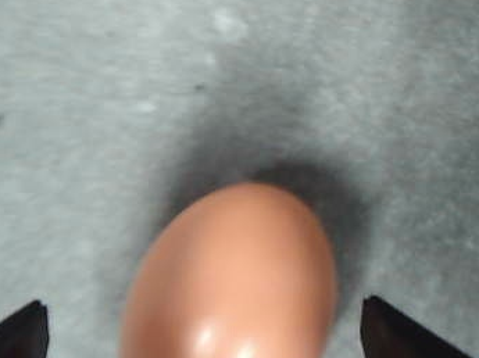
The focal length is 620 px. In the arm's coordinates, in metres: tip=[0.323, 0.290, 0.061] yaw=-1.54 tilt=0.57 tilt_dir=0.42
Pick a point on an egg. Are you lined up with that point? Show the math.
Egg: at (228, 317)
Spot straight below the gripper: (208, 318)
Offset right in the picture ≈ 0.004 m
Offset up in the picture ≈ 0.001 m
Picture right, in the arm's axes = (cos(yaw), sin(yaw)) = (cos(-1.54), sin(-1.54)) = (0.031, -1.000)
Picture up, in the arm's axes = (-sin(yaw), cos(yaw)) = (1.000, 0.031)
Move = offset right × picture right + offset up × picture up = 0.004 × (0.031, -1.000) + 0.001 × (1.000, 0.031) = (0.001, -0.004) m
Goal = tip + move = (0.323, 0.290) + (0.001, -0.004) = (0.324, 0.286) m
Length of the move = √(0.001² + (-0.004)²) = 0.004 m
Lined up (within 0.02 m)? 0.004 < 0.02, so yes
